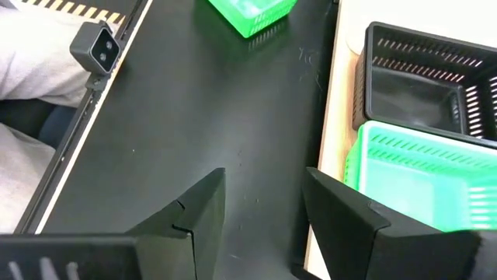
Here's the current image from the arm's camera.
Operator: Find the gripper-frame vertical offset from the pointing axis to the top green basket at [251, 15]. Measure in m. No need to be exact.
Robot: up: 0.09 m
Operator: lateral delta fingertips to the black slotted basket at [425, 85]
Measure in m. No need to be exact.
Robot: right: 0.21 m
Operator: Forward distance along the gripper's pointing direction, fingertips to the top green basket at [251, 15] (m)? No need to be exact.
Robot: 0.27 m
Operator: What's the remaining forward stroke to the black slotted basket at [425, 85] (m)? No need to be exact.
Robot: 0.22 m
